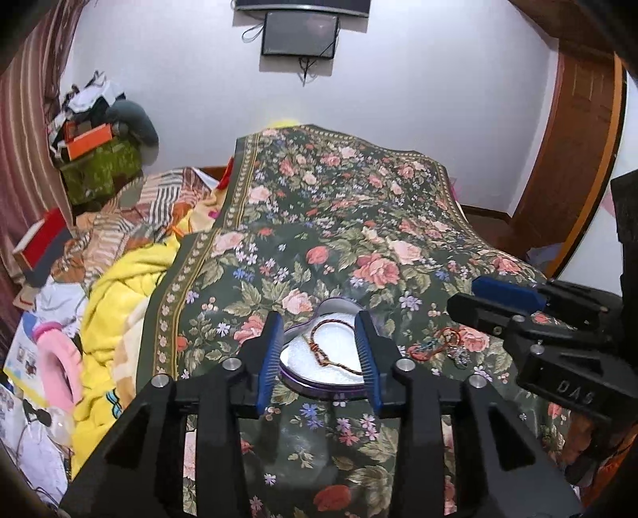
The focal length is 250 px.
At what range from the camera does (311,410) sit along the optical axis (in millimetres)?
182

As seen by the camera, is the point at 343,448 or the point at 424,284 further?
the point at 424,284

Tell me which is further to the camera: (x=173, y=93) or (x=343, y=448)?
(x=173, y=93)

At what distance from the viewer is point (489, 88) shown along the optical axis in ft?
3.72

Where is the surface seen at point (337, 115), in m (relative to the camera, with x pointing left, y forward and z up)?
(-0.101, 1.318, 0.863)

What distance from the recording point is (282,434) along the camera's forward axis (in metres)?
0.16

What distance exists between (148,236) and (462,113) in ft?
6.28

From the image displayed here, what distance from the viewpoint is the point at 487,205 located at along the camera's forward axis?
184.1cm

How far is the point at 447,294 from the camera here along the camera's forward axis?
0.955 feet

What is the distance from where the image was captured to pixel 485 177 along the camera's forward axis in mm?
1644

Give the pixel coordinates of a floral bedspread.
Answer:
(359, 223)

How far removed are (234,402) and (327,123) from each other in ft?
5.09

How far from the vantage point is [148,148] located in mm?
1244

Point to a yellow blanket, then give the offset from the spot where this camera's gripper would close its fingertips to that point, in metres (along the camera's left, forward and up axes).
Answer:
(119,287), offset (0.320, 0.161, -0.014)

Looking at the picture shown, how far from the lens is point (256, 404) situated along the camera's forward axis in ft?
0.20

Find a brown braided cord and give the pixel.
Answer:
(325, 345)

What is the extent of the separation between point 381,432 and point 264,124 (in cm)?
154.3

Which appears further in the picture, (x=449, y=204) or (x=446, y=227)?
(x=449, y=204)

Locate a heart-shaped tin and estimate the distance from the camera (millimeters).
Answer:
[319, 373], 191 millimeters

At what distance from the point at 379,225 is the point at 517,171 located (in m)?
2.15

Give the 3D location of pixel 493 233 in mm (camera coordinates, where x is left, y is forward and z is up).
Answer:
(-1472, 1705, 199)
